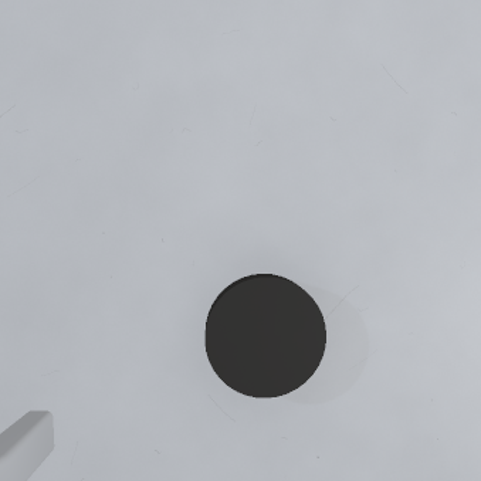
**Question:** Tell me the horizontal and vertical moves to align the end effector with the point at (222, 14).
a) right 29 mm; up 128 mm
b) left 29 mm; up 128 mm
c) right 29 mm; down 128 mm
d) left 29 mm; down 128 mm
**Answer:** b

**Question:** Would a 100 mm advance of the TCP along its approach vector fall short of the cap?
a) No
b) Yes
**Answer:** b

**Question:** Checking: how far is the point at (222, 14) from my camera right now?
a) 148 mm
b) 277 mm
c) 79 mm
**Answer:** b

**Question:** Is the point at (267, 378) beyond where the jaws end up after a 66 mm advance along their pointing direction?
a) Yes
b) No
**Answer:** a

